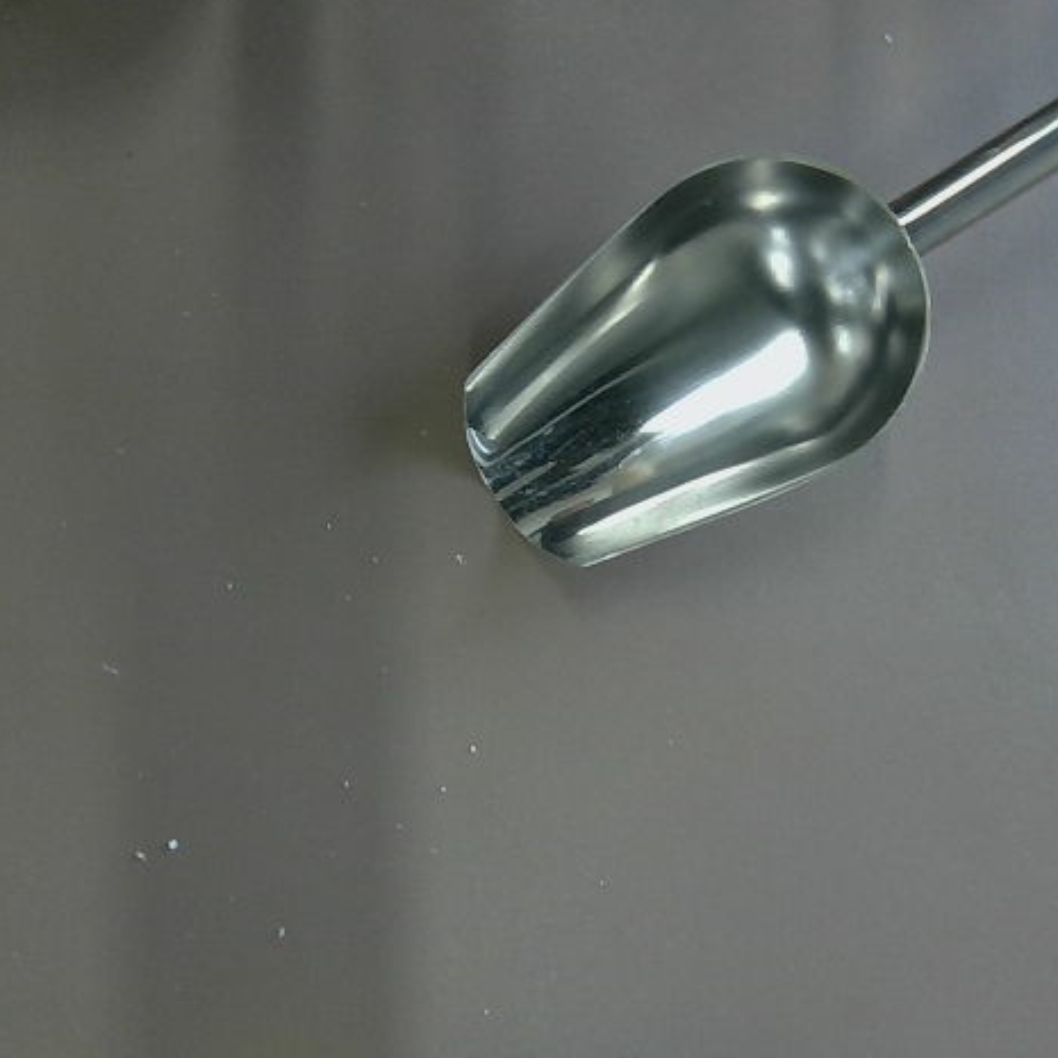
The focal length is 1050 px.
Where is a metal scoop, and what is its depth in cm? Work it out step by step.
Position in the image: (708, 422)
Edges: (768, 161), (911, 382)
Size in pixels = √((911 - 768)² + (382 - 161)²) = 263 px
True size ≈ 8.0 cm
Distance = focal length · true size / size in pixels = 1050 · 8.0 / 263 = 31.9 cm
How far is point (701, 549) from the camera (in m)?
0.352
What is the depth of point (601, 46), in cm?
35.1
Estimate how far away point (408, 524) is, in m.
0.348
